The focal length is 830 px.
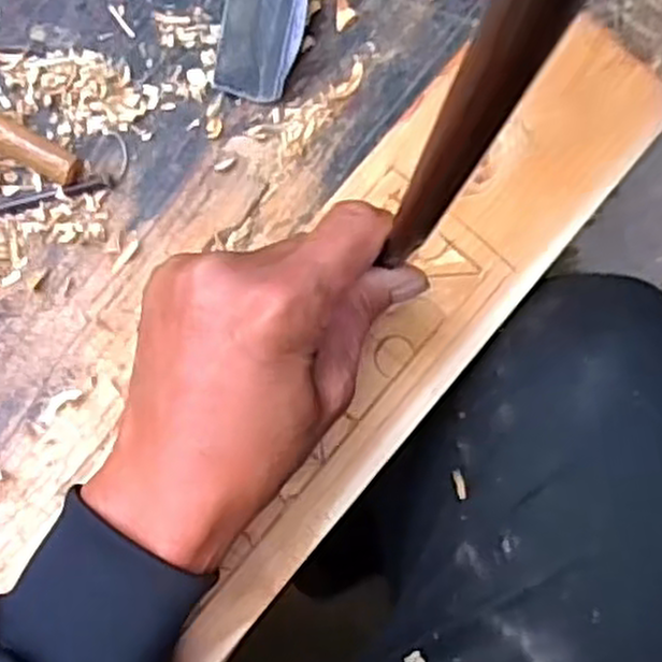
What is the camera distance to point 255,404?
27.8cm

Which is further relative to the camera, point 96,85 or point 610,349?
point 96,85

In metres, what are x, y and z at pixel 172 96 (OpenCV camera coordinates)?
(-0.082, -0.119, 0.426)

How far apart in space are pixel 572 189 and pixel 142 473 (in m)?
0.245

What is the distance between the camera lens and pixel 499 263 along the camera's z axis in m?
0.401

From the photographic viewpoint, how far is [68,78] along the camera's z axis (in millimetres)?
421

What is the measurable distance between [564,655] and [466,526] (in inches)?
2.78

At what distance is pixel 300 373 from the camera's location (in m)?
0.281

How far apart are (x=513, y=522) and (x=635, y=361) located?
0.285 ft

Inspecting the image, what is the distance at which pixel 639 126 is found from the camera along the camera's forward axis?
42.4cm

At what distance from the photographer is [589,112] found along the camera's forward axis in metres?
0.420

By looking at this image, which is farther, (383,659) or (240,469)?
(383,659)

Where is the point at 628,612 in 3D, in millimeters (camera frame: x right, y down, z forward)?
(128, 123, 377)

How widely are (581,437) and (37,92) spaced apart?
308mm

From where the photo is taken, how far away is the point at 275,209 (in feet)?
1.386

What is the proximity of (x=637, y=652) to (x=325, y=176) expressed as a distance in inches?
10.40

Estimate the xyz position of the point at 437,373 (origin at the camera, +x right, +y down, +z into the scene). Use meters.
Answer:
(0.047, 0.020, 0.391)

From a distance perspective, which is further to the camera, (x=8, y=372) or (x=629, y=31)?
(x=629, y=31)

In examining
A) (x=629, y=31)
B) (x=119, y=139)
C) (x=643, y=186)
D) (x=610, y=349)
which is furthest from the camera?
(x=643, y=186)

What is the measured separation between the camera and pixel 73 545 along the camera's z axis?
0.296m

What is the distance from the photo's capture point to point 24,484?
0.377m

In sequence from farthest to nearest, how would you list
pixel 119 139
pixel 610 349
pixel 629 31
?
pixel 629 31 → pixel 119 139 → pixel 610 349

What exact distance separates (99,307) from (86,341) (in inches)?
0.69
